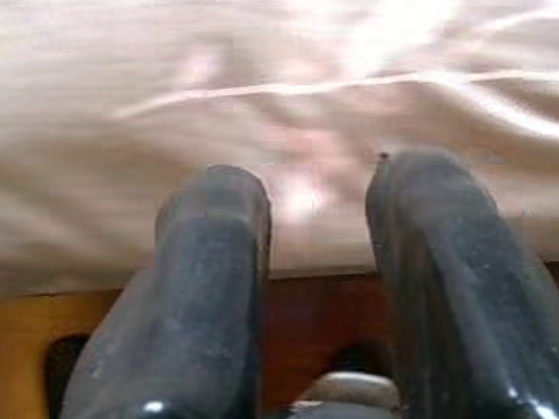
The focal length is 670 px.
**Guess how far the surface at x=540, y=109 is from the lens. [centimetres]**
26 centimetres

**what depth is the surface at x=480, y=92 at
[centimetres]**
25 centimetres

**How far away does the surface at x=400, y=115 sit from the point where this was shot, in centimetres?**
26 centimetres

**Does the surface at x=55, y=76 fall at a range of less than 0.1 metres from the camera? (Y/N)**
N

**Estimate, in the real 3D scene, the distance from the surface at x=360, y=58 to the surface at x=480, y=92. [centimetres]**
5 centimetres

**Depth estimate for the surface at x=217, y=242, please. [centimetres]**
7 centimetres

